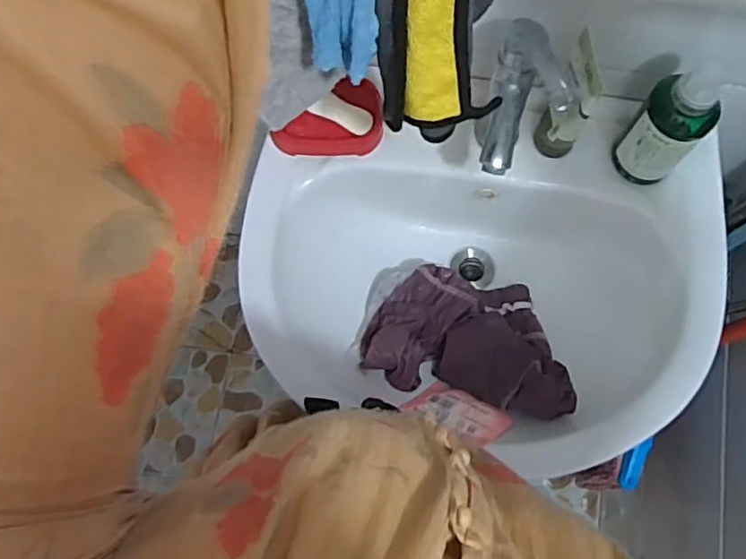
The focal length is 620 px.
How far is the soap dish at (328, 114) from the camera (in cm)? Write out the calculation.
Edges: (271, 132), (384, 131)
Actual span ≈ 13.3 cm
Span in pixels = sqrt((384 - 271)^2 + (132 - 131)^2) = 113 px
Distance from the camera = focal length * actual span / span in pixels = 620 * 13.3 / 113 = 73.0 cm
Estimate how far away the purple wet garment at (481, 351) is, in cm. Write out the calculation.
Edges: (359, 343), (573, 386)
Actual span ≈ 25.9 cm
Span in pixels = sqrt((573 - 359)^2 + (386 - 343)^2) = 218 px
Distance from the camera = focal length * actual span / span in pixels = 620 * 25.9 / 218 = 73.7 cm
